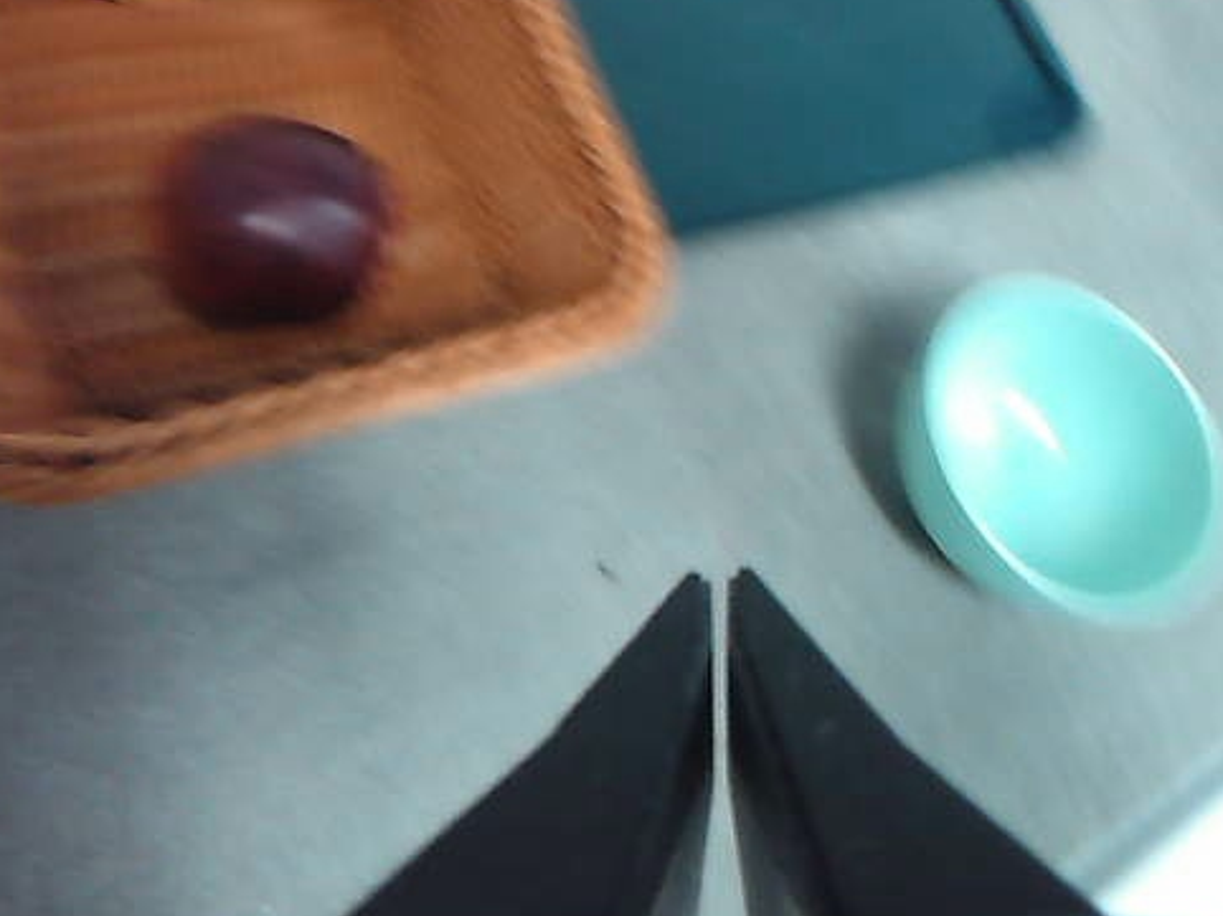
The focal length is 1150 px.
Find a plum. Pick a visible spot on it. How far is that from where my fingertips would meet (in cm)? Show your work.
Where the fingertips would meet: at (731, 605), depth ≈ 12.3 cm
Plum: at (275, 216), depth ≈ 30.1 cm
Ahead = object depth − fingertip depth = 30.1 − 12.3 = 17.8 cm
Right of the fingertips ≈ -11.7 cm
Down from the fingertips ≈ -5.9 cm
Distance = √(ahead² + right² + down²) = √(17.8² + (-11.7)² + (-5.9)²) = 22.1 cm
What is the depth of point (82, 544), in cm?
31.2
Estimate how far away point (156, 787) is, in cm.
29.6
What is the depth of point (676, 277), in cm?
42.4
